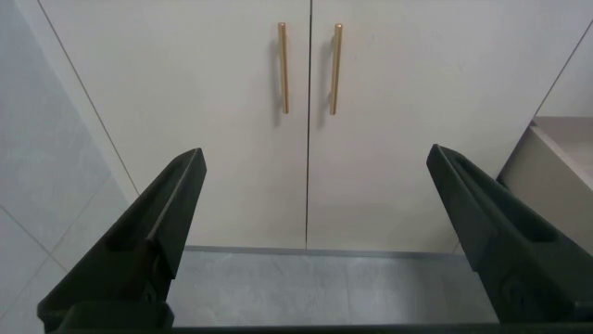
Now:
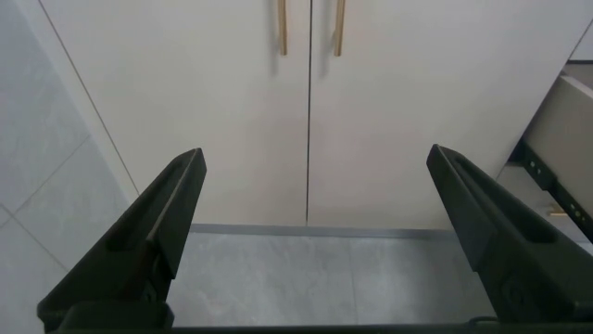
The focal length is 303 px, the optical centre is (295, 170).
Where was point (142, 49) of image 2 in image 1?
[160, 105]
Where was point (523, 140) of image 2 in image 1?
[502, 178]
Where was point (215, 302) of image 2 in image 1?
[222, 319]
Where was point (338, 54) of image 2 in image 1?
[333, 112]
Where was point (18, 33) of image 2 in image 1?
[55, 95]
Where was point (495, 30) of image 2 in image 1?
[471, 92]
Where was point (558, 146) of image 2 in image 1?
[529, 188]
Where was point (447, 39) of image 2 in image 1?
[430, 99]
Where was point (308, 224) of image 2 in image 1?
[307, 246]
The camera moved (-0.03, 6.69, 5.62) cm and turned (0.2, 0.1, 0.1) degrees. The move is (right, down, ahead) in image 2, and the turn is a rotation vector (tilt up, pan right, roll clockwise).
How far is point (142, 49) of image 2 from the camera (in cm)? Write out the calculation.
In image 1: (160, 105)
Lens distortion: small
With the camera's turn undone = (160, 105) rotated by (-0.2, -0.1, -0.1) degrees = (159, 106)
Shift in y = 106 − 49 = 57 px
Pixels from centre = 106 − 170 = -64 px
Depth = (focal length × move down − pixels from centre × move ahead) / shift = (303 × 6.69 − (-64) × 5.62) / 57 = (2027.07 − (-359.68)) / 57 = 2386.75 / 57 = 41.9 cm
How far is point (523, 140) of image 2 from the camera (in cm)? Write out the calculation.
In image 1: (502, 178)
Lens distortion: small
With the camera's turn undone = (502, 178) rotated by (-0.2, -0.1, -0.1) degrees = (501, 179)
Shift in y = 179 − 140 = 39 px
Pixels from centre = 179 − 170 = 9 px
Depth = (focal length × move down − pixels from centre × move ahead) / shift = (303 × 6.69 − 9 × 5.62) / 39 = (2027.07 − 50.58) / 39 = 1976.49 / 39 = 50.7 cm
